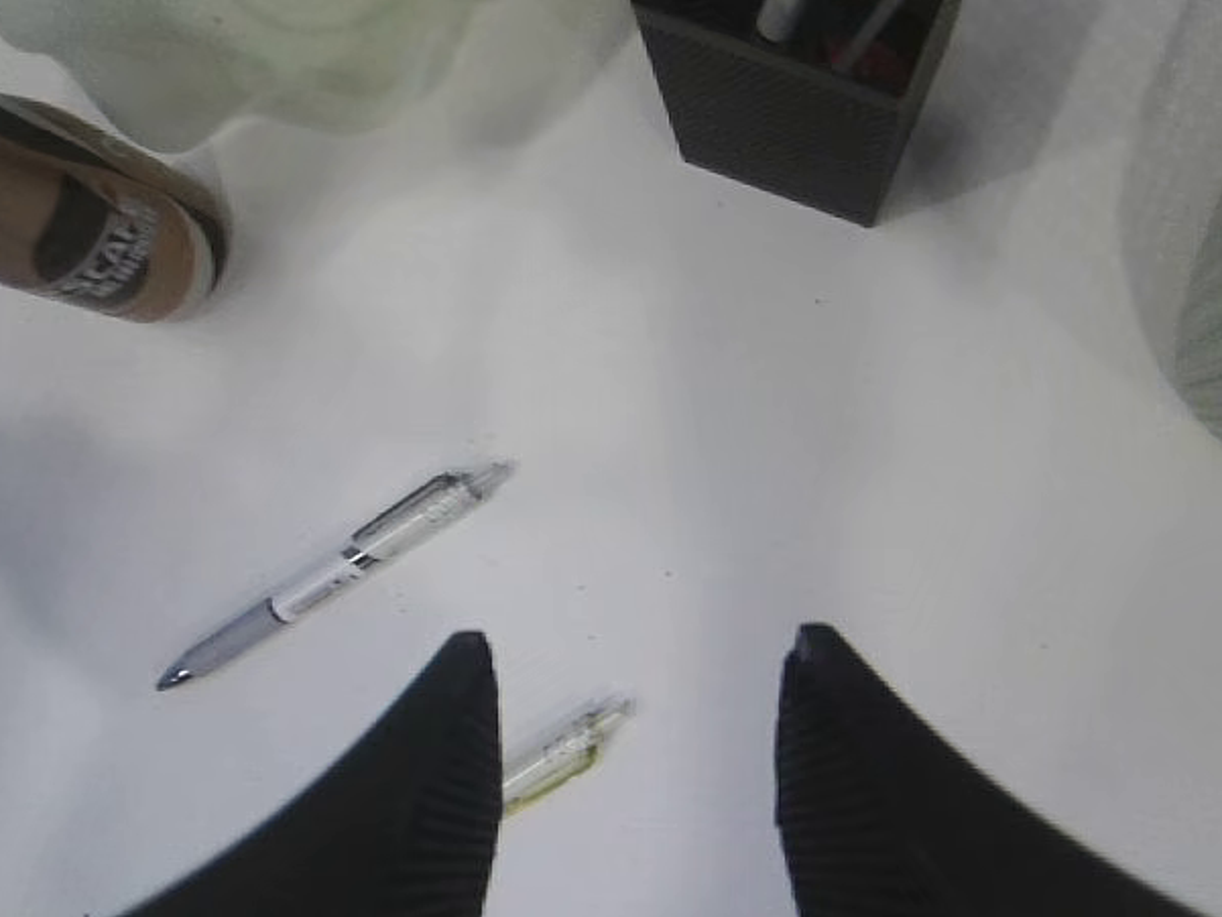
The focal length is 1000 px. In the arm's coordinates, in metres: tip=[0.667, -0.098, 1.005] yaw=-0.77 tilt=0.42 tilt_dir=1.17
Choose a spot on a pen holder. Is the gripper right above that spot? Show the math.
Pen holder: at (765, 114)
Going straight down, the gripper lands at: (720, 496)
Offset right in the image ~ 0.014 m
Offset up in the image ~ 0.112 m
Image right, in the arm's axes = (cos(yaw), sin(yaw)) = (cos(-0.77), sin(-0.77)) = (0.718, -0.696)
Image up, in the arm's axes = (-sin(yaw), cos(yaw)) = (0.696, 0.718)
Move = offset right * image right + offset up * image up = 0.014 * (0.718, -0.696) + 0.112 * (0.696, 0.718) = (0.088, 0.071) m
Target = tip + move = (0.667, -0.098) + (0.088, 0.071) = (0.755, -0.027) m
Length of the move = sqrt(0.088**2 + 0.071**2) = 0.113 m
Lined up (within 0.02 m)? 0.113 >= 0.02, so no
